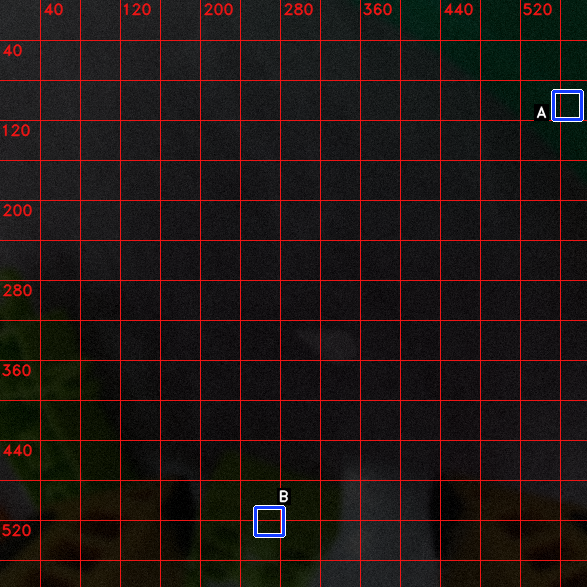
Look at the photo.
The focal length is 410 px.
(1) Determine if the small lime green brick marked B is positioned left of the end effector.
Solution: yes
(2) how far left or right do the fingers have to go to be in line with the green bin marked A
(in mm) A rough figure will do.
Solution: right by 34 mm
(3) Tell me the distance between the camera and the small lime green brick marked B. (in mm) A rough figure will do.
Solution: 78 mm
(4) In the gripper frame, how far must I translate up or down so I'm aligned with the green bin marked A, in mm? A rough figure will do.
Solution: up by 89 mm
